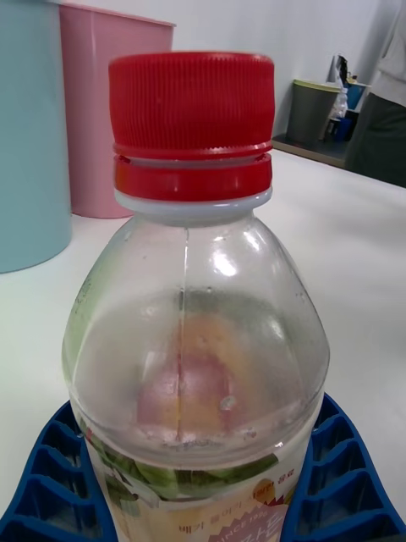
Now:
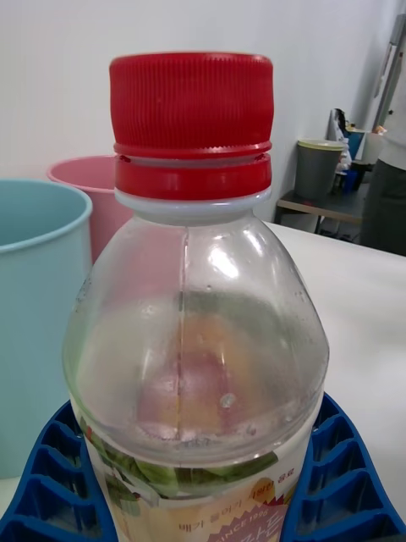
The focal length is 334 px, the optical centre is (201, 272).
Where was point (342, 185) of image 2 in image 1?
[335, 132]
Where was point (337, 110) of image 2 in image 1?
[339, 57]
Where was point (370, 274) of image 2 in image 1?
[344, 187]
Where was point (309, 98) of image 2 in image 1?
[311, 33]
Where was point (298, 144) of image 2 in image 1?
[294, 83]
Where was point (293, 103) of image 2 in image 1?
[292, 33]
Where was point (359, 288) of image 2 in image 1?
[331, 195]
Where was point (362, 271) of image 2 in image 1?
[336, 185]
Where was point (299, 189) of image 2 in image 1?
[290, 132]
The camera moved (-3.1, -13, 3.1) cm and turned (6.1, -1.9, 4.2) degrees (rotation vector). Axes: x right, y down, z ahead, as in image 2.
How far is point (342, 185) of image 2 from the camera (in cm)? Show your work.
Same point in image 1: (335, 132)
Lens distortion: small
Corrected for the turn = (335, 132) rotated by (-6.1, 1.9, -4.2) degrees = (333, 161)
Disparity in y = 161 - 185 = -24 px
Pixels from centre = 161 - 272 = -111 px
Depth = (focal length * move down - pixels from centre * move ahead) / disparity = (334 * (-13) - (-111) * 3.1) / (-24) = (-4342 - (-344.1)) / (-24) = -3997.9 / (-24) = 166.6 cm
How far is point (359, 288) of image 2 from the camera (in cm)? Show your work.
Same point in image 1: (331, 195)
Lens distortion: small
Corrected for the turn = (331, 195) rotated by (-6.1, 1.9, -4.2) degrees = (336, 221)
Disparity in y = 221 - 288 = -67 px
Pixels from centre = 221 - 272 = -51 px
Depth = (focal length * move down - pixels from centre * move ahead) / disparity = (334 * (-13) - (-51) * 3.1) / (-67) = (-4342 - (-158.1)) / (-67) = -4183.9 / (-67) = 62.4 cm
